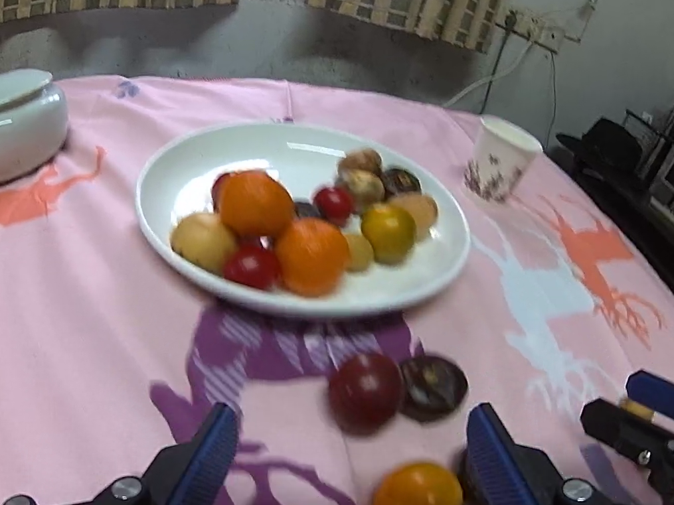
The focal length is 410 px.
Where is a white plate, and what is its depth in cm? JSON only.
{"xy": [285, 146], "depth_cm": 37.1}
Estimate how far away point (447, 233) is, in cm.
32.0
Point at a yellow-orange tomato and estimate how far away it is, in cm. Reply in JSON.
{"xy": [418, 502], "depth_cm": 15.3}
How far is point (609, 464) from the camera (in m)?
0.22
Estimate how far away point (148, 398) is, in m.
0.18
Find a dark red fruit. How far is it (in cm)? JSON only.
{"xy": [366, 392], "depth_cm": 18.4}
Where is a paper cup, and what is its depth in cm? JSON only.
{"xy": [501, 160], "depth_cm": 36.9}
